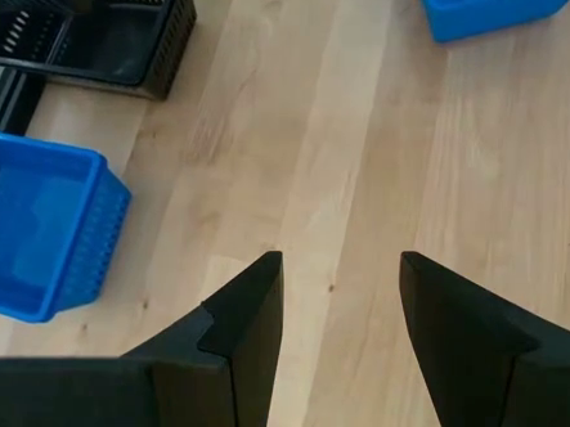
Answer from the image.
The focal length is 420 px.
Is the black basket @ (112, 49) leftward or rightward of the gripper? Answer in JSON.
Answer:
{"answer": "left"}
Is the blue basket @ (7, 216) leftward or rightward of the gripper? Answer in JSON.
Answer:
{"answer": "left"}
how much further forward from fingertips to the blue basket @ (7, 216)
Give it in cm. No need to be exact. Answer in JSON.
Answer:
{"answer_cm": 22}
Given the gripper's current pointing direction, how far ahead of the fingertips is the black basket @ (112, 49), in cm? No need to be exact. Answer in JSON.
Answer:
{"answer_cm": 29}
